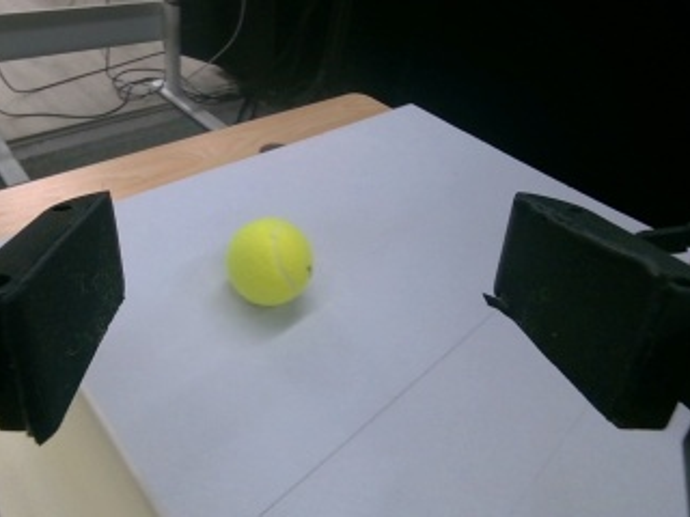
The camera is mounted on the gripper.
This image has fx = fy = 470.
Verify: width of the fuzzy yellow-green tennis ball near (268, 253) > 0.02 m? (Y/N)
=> Y.
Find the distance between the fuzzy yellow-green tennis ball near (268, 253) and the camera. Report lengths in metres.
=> 0.328 m.
